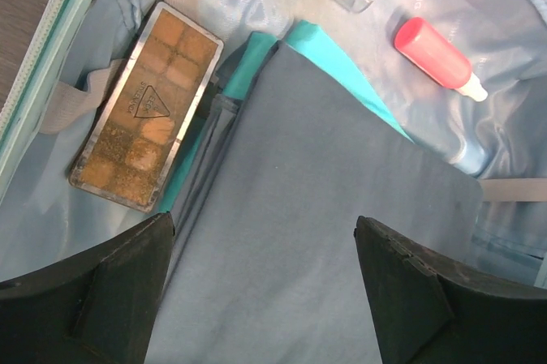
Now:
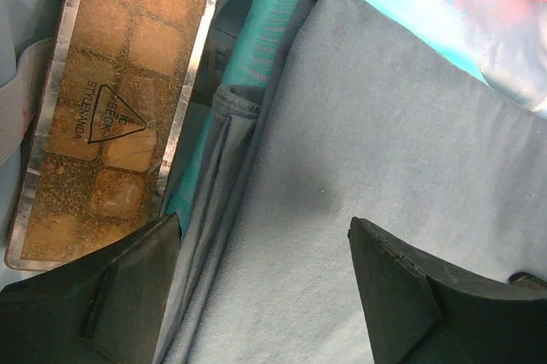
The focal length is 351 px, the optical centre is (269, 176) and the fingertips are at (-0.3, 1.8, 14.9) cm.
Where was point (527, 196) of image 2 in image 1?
[424, 204]
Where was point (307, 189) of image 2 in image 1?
[265, 163]
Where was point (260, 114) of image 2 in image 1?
[238, 112]
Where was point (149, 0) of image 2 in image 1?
[183, 46]
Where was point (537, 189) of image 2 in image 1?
[431, 200]
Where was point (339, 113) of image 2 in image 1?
[289, 118]
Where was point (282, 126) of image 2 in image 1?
[251, 118]
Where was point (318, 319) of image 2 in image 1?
[271, 274]
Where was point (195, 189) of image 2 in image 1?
[193, 159]
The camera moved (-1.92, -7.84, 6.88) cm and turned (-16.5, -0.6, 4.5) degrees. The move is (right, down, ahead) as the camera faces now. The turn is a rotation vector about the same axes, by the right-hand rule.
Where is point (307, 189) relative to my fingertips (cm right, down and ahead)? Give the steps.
Same point in image 1: (265, 163)
Lens distortion: small
Without the rotation = (265, 163) rotated by (16.5, 0.6, -4.5) degrees = (263, 58)
Disparity in y = 58 - 189 = -131 px
Pixels from centre = 58 - 176 = -118 px
Depth = (focal length * move down - pixels from centre * move ahead) / disparity = (351 * (-7.84) - (-118) * 6.88) / (-131) = (-2751.84 - (-811.84)) / (-131) = -1940 / (-131) = 14.8 cm
Right of the camera = (x - centre x) * depth / focal length = (307 - 269) * 14.8 / 351 = 1.6 cm
Down from the camera = (y - centre y) * depth / focal length = (189 - 176) * 14.8 / 351 = 0.5 cm
From the fingertips = (right, down, depth) - fingertips = (1.6, 0.5, 14.8) - (-0.3, 1.8, 14.9) = (1.9, -1.3, -0.1) cm
Between the fingers? maybe
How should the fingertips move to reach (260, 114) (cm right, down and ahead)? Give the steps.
Same point in image 1: (238, 112)
Lens distortion: small
Without the rotation = (238, 112) rotated by (16.5, 0.6, -4.5) degrees = (229, 2)
Disparity in y = 2 - 114 = -112 px
Pixels from centre = 2 - 176 = -174 px
Depth = (focal length * move down - pixels from centre * move ahead) / disparity = (351 * (-7.84) - (-174) * 6.88) / (-112) = (-2751.84 - (-1197.12)) / (-112) = -1554.72 / (-112) = 13.9 cm
Right of the camera = (x - centre x) * depth / focal length = (260 - 269) * 13.9 / 351 = -0.4 cm
Down from the camera = (y - centre y) * depth / focal length = (114 - 176) * 13.9 / 351 = -2.5 cm
From the fingertips = (right, down, depth) - fingertips = (-0.4, -2.5, 13.9) - (-0.3, 1.8, 14.9) = (-0.1, -4.3, -1.0) cm
Between the fingers? no
